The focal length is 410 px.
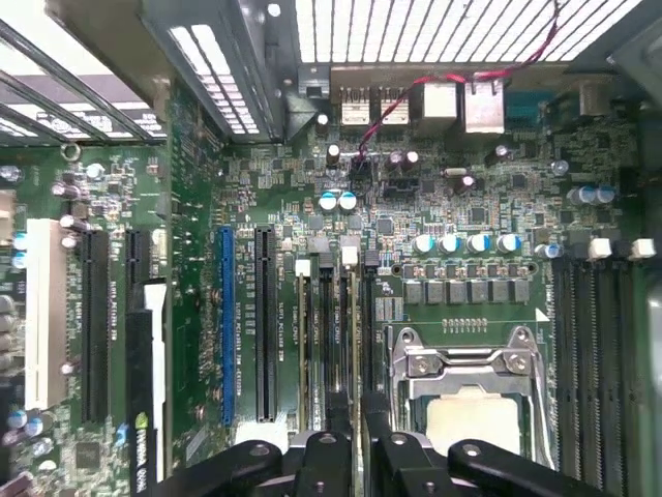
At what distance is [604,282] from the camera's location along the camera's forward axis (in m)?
0.196

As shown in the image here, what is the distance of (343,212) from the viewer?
20.0 centimetres

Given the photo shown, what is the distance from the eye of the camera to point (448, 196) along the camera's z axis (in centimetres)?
20.1

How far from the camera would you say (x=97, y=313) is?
19.3 cm

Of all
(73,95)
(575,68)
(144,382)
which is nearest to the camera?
(144,382)

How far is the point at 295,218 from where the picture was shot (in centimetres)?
20.0

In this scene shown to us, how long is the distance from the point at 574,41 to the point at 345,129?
0.096m

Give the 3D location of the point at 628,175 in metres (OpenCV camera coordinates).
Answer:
(0.150, -0.040, 0.203)

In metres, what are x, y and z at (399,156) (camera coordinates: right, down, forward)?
(0.033, -0.045, 0.191)

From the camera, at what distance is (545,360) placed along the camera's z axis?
0.198 m

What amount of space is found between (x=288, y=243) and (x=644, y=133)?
0.183 m

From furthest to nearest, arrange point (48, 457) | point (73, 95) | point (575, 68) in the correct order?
point (48, 457) > point (575, 68) > point (73, 95)

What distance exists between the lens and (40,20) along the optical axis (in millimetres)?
104

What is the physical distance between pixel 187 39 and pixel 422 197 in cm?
12.7

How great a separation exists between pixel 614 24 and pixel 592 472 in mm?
194

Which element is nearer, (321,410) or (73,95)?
(73,95)

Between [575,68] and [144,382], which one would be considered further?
[575,68]

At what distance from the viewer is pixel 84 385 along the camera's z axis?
0.189 metres

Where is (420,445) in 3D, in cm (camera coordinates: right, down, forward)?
(2.4, 5.1, 10.9)

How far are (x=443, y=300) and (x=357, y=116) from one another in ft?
0.315

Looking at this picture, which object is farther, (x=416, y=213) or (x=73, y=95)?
(x=416, y=213)

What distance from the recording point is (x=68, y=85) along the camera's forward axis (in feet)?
0.458

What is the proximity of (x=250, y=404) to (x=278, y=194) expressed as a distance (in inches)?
4.02
